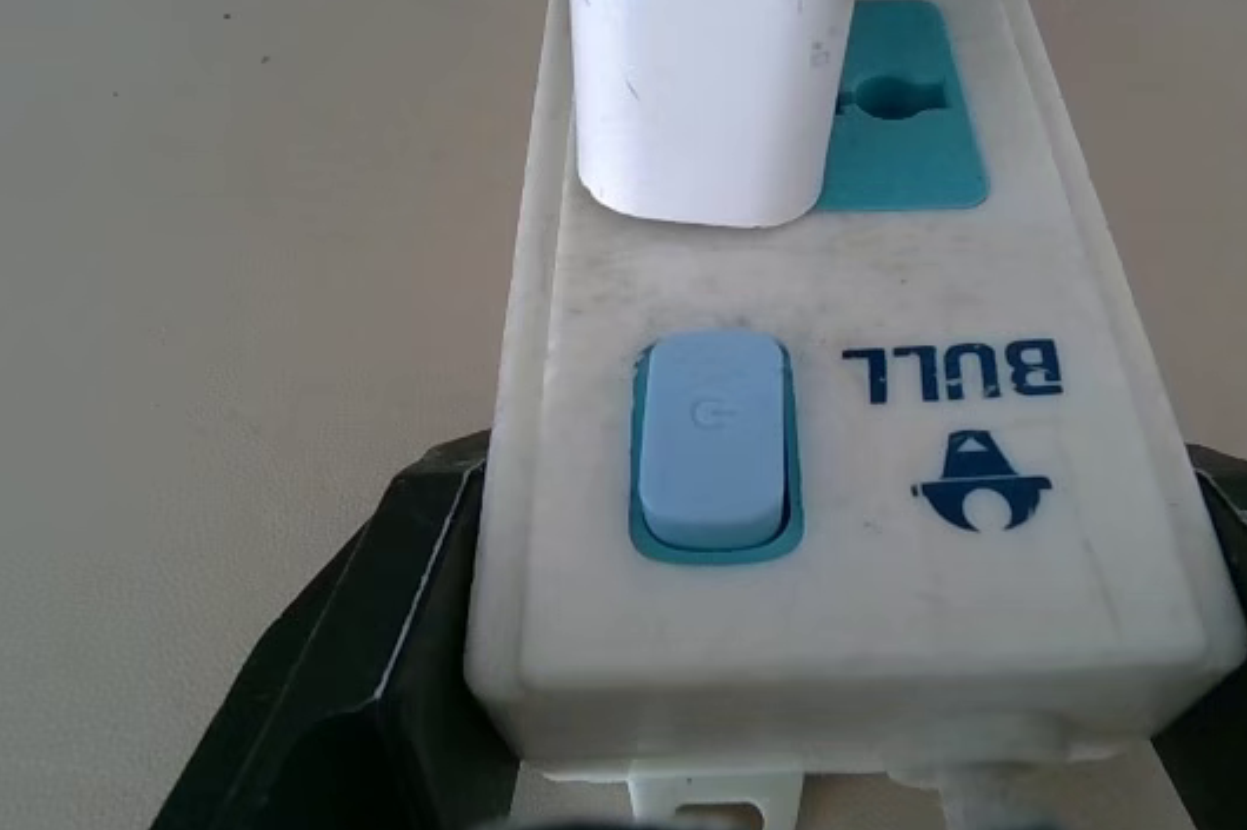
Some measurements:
Along the viewing direction, how far away is the blue switch @ x=711, y=464? Tell me briefly.
Answer:
Depth: 71 millimetres.
How much jaw opening does the blue switch @ x=711, y=464 require? Tell me briefly.
Answer:
About 11 millimetres.
